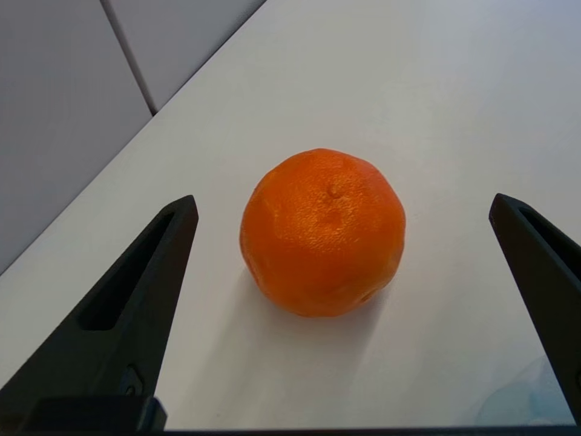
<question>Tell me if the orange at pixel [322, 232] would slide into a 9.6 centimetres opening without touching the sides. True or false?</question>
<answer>true</answer>
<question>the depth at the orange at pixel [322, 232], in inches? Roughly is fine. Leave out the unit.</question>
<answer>6</answer>
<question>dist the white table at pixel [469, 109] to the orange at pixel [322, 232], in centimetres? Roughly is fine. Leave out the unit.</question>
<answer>19</answer>
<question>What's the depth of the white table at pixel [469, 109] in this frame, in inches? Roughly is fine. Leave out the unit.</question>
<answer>11</answer>
